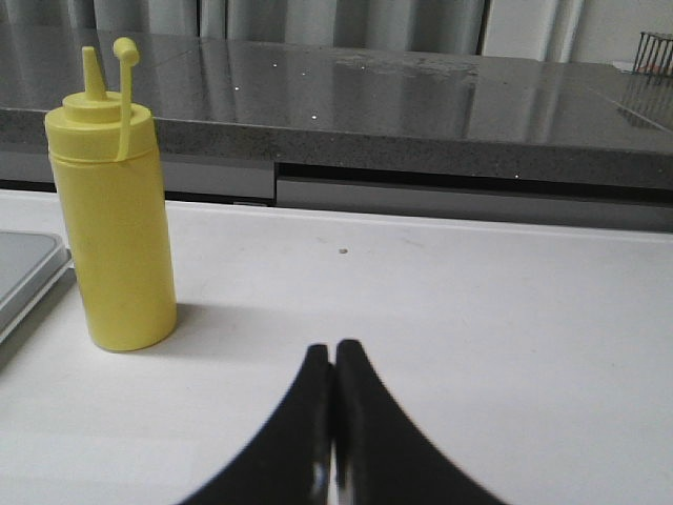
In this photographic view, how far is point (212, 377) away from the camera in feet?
1.152

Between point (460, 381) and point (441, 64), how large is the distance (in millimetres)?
729

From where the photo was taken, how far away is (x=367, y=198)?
0.595m

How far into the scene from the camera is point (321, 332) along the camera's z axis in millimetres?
399

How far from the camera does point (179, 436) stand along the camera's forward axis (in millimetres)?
308

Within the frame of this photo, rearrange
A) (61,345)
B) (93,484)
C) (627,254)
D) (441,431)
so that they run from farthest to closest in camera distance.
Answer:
(627,254) → (61,345) → (441,431) → (93,484)

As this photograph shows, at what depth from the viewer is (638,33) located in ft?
3.435

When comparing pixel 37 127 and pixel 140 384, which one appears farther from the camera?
pixel 37 127

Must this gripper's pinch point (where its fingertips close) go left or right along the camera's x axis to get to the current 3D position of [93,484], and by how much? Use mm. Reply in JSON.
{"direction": "left", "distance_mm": 131}

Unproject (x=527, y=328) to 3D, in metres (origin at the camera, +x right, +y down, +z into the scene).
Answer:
(0.155, 0.071, 0.416)

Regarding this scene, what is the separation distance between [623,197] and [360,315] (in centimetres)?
36.5

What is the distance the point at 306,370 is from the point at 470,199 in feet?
1.710

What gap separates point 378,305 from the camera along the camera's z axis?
435 millimetres

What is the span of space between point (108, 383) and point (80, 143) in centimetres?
15.5

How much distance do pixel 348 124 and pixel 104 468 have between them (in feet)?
1.341

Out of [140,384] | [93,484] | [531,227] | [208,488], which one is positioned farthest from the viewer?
[531,227]

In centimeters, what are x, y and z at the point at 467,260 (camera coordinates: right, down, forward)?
(13.2, 2.0, 50.9)

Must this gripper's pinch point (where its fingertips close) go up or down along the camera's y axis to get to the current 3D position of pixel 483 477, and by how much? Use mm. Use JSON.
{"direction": "down", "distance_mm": 101}

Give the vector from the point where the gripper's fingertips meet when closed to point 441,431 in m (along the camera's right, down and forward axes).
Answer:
(0.064, 0.086, 0.204)

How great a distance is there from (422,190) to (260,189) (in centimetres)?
18.6

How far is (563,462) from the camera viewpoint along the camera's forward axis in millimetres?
305

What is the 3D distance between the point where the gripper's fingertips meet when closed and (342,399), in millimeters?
27

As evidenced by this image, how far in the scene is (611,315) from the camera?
44.0 centimetres

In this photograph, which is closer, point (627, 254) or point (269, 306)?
point (269, 306)

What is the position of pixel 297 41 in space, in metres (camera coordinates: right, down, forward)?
(-0.077, -0.424, 1.109)

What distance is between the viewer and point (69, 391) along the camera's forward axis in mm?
333

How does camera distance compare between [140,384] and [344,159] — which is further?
[344,159]
